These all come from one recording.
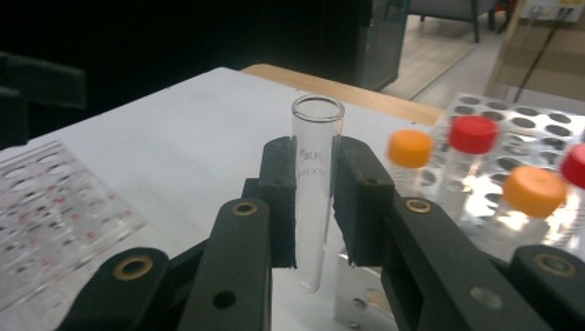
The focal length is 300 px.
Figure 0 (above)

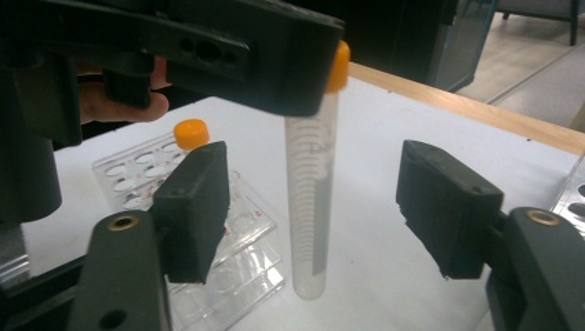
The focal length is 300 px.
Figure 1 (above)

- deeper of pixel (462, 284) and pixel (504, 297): pixel (462, 284)
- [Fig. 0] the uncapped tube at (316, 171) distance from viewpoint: 8.9 centimeters
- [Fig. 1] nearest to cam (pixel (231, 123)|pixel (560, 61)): pixel (231, 123)
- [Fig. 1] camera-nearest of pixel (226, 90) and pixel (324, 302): pixel (226, 90)
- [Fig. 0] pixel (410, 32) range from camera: 333.7 centimeters
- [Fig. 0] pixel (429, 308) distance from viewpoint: 5.4 centimeters
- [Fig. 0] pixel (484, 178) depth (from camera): 20.3 centimeters
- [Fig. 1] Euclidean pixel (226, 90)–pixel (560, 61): 319.8 centimeters
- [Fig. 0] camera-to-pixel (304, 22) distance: 132.4 centimeters
